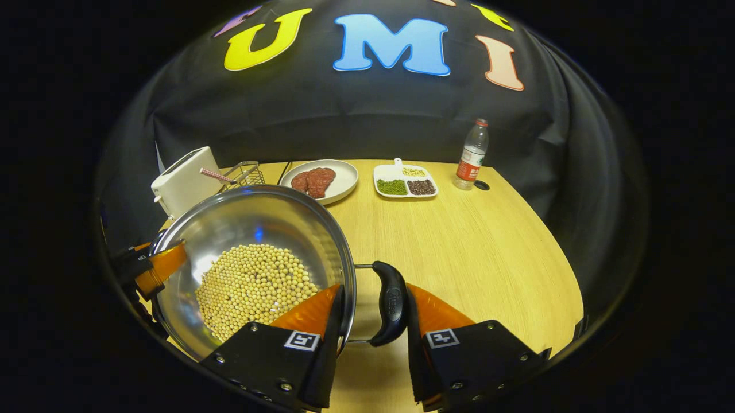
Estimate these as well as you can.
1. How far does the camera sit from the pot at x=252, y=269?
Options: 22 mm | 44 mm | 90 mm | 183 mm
183 mm
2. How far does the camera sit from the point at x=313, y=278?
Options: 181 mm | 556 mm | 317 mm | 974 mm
181 mm
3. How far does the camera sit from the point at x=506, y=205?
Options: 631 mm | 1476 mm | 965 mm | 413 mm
413 mm
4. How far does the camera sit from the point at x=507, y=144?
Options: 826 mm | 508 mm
508 mm
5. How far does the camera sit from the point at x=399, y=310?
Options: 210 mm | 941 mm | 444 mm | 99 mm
99 mm
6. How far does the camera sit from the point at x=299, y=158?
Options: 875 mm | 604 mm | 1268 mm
604 mm
